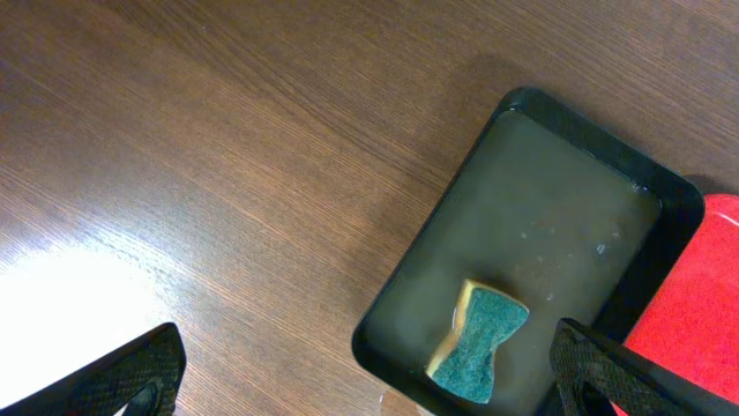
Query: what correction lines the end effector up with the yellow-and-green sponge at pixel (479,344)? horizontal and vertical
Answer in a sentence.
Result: Lining the jaws up with the yellow-and-green sponge at pixel (479,344) requires a translation of 0.091 meters right and 0.166 meters down.
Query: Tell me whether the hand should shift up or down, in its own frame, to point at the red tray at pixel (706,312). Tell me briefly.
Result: Shift down.
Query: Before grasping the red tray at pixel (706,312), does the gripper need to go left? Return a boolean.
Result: false
